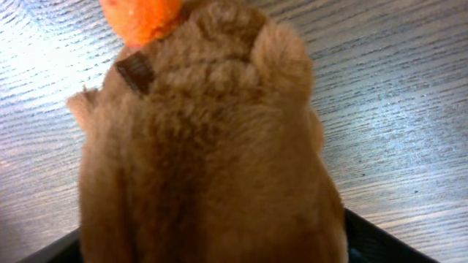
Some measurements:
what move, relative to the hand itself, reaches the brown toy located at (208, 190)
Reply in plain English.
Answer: 0.2 inches to the left, 1.3 inches up and 0.9 inches back to get there.
